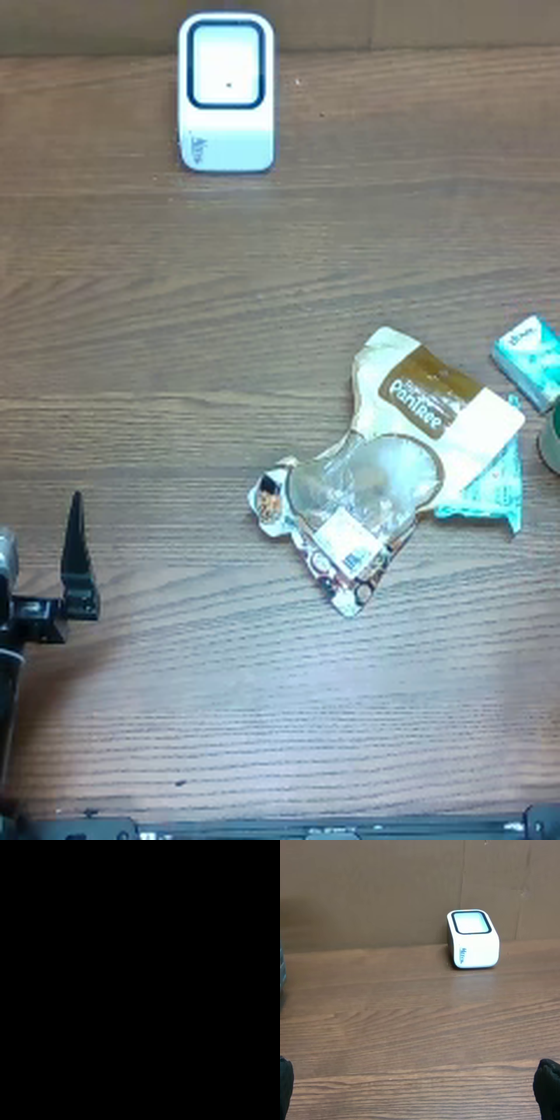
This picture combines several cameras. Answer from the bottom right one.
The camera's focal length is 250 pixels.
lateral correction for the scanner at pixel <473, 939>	Right
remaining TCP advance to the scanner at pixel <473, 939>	39.9 cm
